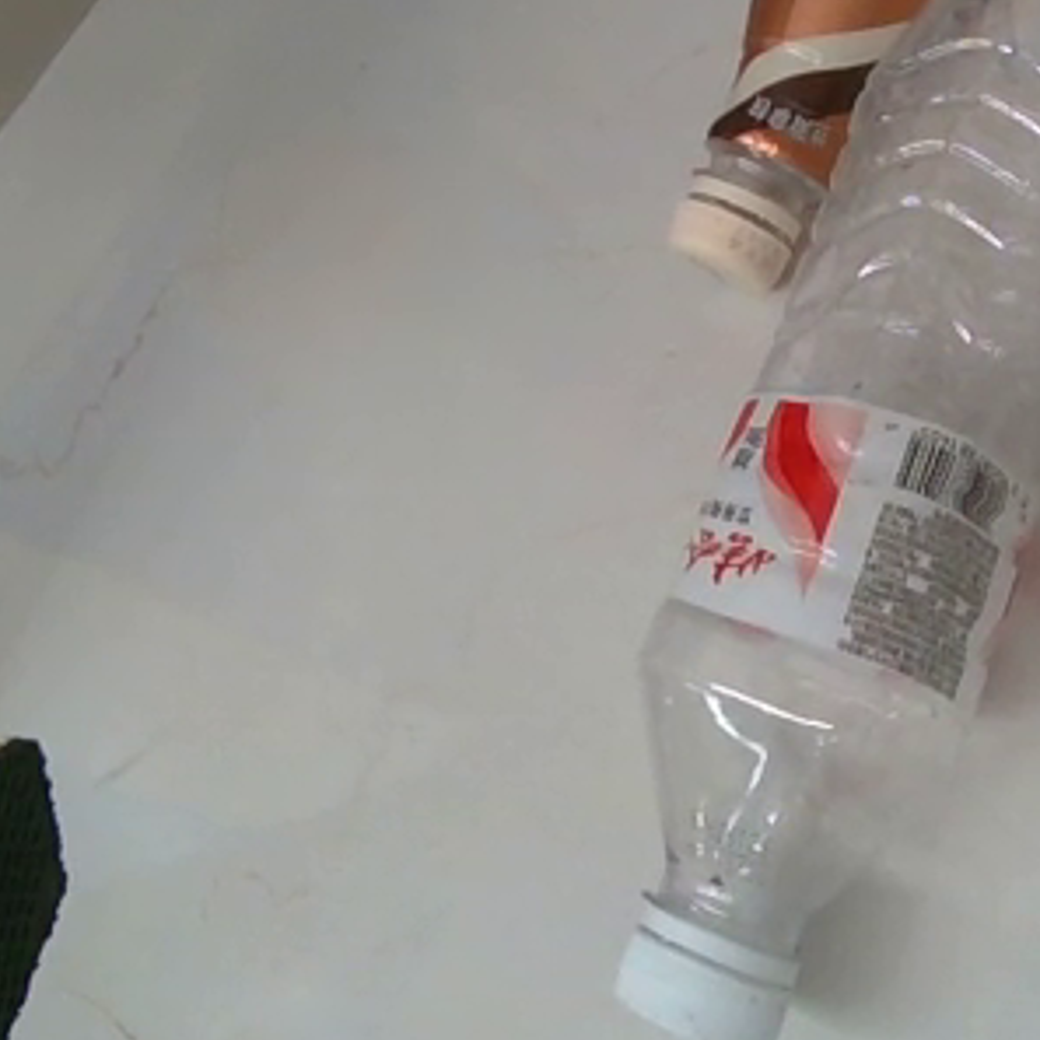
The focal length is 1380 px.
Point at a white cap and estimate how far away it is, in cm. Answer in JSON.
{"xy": [691, 982], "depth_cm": 24.7}
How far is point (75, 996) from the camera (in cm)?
37.2
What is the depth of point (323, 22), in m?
0.55
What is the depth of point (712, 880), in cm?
25.5
